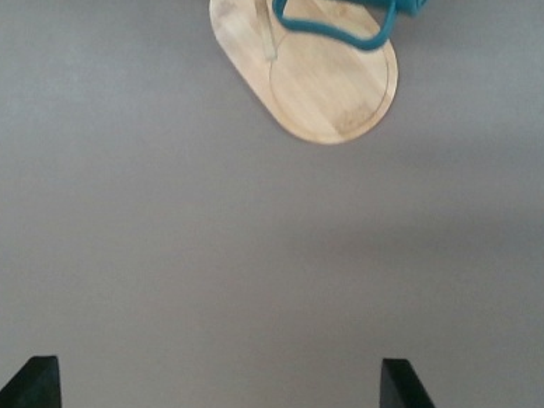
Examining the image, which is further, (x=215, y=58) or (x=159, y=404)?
(x=159, y=404)

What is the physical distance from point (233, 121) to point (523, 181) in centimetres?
31.2

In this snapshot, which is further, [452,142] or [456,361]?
[456,361]

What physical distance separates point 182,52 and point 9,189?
0.236m

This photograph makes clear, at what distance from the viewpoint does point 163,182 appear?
57.1cm

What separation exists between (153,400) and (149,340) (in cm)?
7.1

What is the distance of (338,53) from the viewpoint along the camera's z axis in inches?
21.51

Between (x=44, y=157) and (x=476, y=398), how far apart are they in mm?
540

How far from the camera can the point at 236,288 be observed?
0.590 m

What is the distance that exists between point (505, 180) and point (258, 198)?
10.27 inches

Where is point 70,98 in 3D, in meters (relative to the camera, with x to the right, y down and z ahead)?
(-0.210, -0.110, 0.555)

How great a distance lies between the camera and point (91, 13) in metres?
0.542

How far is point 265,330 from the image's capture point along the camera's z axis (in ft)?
1.964

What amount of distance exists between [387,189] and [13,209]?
1.309 ft

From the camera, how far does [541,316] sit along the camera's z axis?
1.979ft

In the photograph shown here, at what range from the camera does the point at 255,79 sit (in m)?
0.549

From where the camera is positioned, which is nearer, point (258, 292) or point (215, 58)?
point (215, 58)

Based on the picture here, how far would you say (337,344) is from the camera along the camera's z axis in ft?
1.978

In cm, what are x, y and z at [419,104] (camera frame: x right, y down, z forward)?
(15.3, -10.3, 56.4)

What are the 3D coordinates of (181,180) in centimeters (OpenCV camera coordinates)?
(-9.6, -2.5, 57.1)

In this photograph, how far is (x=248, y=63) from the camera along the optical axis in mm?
547
